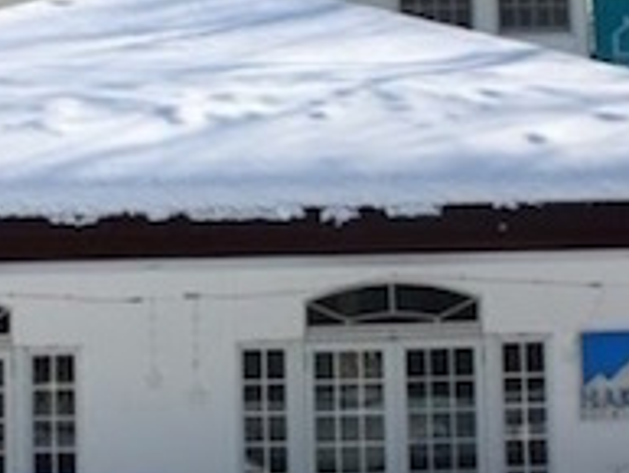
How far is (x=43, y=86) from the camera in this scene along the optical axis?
12664 millimetres

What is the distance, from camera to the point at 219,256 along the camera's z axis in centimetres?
1096

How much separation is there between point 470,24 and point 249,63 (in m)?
3.69

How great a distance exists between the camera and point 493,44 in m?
14.0

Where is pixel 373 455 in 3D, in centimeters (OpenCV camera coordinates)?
(36, 134, 1238)

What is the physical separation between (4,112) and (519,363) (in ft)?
11.5

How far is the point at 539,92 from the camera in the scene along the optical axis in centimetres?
1260

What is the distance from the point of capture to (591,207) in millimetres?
10982

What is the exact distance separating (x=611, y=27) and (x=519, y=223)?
5.60 metres

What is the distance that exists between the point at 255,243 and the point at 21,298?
1982mm

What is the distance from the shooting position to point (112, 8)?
14658 millimetres

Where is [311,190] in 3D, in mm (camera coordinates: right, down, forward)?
(-17, -249, 10967)

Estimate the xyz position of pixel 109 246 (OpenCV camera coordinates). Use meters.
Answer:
(-1.11, 0.05, 10.88)

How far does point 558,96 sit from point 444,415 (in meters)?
2.11

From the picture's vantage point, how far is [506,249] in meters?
11.0

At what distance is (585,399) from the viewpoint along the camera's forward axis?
12325mm

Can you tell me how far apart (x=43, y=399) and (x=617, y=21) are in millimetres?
6237

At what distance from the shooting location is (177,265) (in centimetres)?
1203
